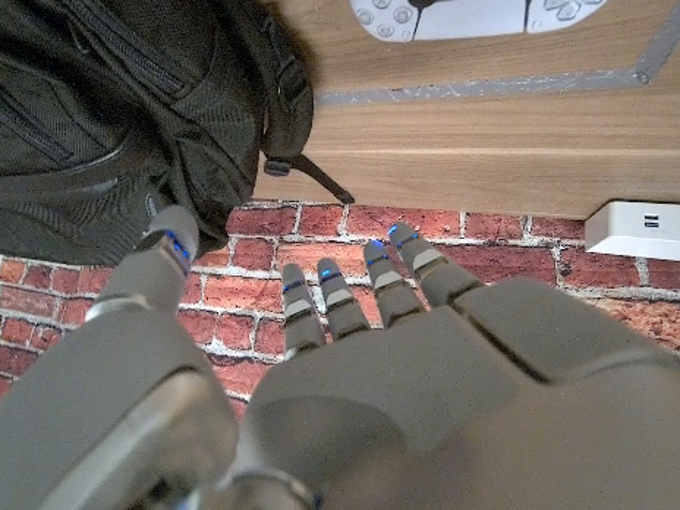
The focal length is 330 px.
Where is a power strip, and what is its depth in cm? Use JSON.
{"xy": [677, 227], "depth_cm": 39.1}
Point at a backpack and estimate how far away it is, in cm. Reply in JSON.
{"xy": [40, 115], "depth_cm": 19.2}
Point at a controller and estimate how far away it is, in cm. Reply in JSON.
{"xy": [479, 6], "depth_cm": 18.5}
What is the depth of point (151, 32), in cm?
18.1
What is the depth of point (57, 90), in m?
0.182
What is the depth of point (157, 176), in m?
0.258
